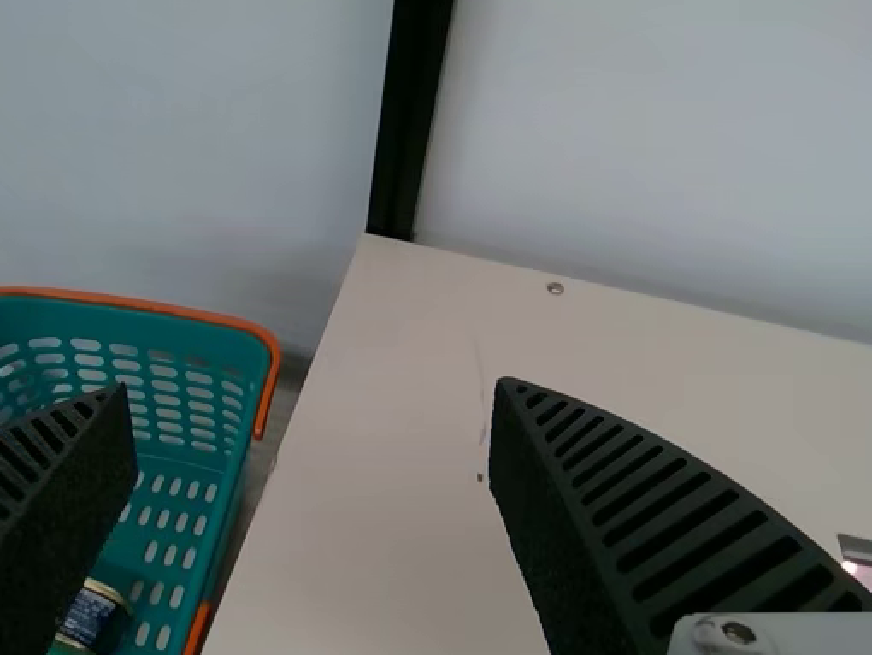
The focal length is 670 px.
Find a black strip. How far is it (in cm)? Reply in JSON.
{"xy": [411, 35], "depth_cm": 45.5}
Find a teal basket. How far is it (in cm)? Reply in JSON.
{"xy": [7, 351], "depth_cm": 57.3}
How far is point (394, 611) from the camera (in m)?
0.37
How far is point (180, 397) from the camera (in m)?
0.62
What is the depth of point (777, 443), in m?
0.47
